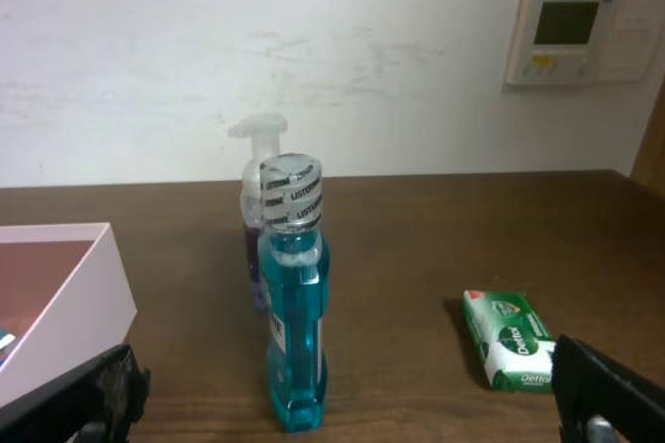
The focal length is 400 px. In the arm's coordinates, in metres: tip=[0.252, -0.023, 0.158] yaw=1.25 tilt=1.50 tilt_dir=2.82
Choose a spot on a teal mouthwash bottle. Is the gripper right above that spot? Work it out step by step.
Teal mouthwash bottle: pixel (292, 244)
Where the gripper would land: below the picture
Gap right in the picture ≈ -0.019 m
Gap up in the picture ≈ 0.107 m
Picture right, in the arm's axes = (cos(yaw), sin(yaw)) = (cos(1.25), sin(1.25)) = (0.315, 0.949)
Picture up, in the arm's axes = (-sin(yaw), cos(yaw)) = (-0.949, 0.315)
Move = gap right × picture right + gap up × picture up = -0.019 × (0.315, 0.949) + 0.107 × (-0.949, 0.315) = (-0.108, 0.016) m
New position = tip + move = (0.252, -0.023) + (-0.108, 0.016) = (0.144, -0.007) m
Length of the move = √((-0.108)² + 0.016²) = 0.109 m
Lined up (within 0.02 m)? 0.109 ≥ 0.02, so no
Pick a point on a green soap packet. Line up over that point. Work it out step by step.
Green soap packet: pixel (514, 342)
Where the gripper would land: below the picture
Gap right in the picture ≈ 0.135 m
Gap up in the picture ≈ 0.145 m
Picture right, in the arm's axes = (cos(yaw), sin(yaw)) = (cos(1.25), sin(1.25)) = (0.315, 0.949)
Picture up, in the arm's axes = (-sin(yaw), cos(yaw)) = (-0.949, 0.315)
Move = gap right × picture right + gap up × picture up = 0.135 × (0.315, 0.949) + 0.145 × (-0.949, 0.315) = (-0.095, 0.174) m
New position = tip + move = (0.252, -0.023) + (-0.095, 0.174) = (0.157, 0.151) m
Length of the move = √((-0.095)² + 0.174²) = 0.198 m
Lined up before moving (within 0.02 m)? 0.198 ≥ 0.02, so no
